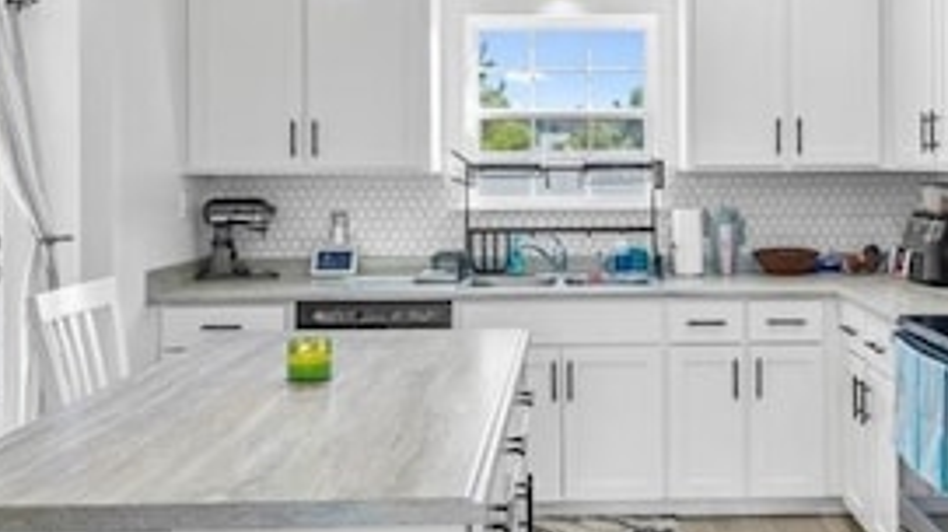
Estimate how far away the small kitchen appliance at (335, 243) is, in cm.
493.0
